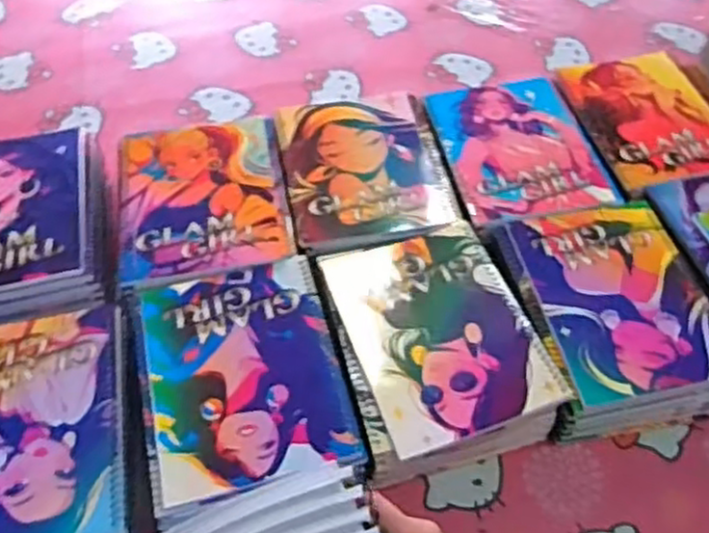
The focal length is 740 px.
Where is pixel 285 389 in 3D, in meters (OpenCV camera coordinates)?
(-0.055, 0.098, 0.599)

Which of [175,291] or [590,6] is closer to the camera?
[175,291]

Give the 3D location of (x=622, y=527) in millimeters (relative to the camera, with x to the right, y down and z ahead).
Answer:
(217, 211, 594)

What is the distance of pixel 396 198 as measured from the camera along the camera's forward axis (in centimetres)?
72.2

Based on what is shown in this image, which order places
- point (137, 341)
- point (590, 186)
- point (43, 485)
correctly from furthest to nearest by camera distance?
1. point (590, 186)
2. point (137, 341)
3. point (43, 485)

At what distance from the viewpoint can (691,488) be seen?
613 millimetres

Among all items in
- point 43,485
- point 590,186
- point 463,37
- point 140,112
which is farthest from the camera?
point 463,37

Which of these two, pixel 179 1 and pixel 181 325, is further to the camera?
pixel 179 1

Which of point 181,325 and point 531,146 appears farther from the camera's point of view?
point 531,146

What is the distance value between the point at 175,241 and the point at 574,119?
43.9 cm

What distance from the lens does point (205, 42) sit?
1.005 metres

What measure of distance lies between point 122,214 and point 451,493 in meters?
0.394

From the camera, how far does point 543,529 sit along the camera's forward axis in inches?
23.31

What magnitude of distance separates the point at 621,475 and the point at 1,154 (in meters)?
0.666

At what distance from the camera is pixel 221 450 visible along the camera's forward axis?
0.568 metres

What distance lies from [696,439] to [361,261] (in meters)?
0.335

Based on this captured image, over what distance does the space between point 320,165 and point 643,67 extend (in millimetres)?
410

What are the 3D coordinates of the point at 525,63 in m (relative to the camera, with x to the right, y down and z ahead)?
(0.229, -0.273, 0.968)

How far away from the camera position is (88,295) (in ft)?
2.224

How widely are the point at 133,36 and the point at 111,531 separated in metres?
0.702

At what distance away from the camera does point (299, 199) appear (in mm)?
722

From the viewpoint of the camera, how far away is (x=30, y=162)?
0.760 metres

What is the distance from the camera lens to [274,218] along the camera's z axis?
709mm
